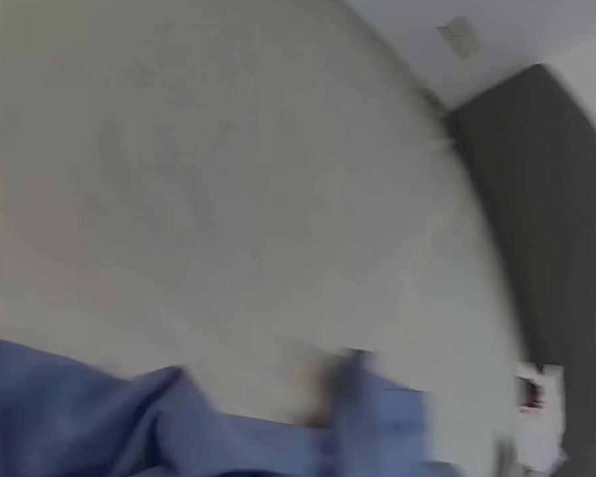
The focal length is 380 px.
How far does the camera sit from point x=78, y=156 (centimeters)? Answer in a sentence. Point x=78, y=156 is at a depth of 15.6 centimeters.
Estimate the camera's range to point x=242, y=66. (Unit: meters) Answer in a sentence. The z-distance from the camera to point x=242, y=66 is 0.319 meters.
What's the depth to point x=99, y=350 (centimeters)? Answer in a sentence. Looking through the camera, point x=99, y=350 is about 12.6 centimeters away.
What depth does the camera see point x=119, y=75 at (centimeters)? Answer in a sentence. From the lens, point x=119, y=75 is about 19.9 centimeters away.
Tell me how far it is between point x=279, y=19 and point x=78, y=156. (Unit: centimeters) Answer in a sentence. Point x=78, y=156 lies at a distance from point x=279, y=19 of about 41.6 centimeters.
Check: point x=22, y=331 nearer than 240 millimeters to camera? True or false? True
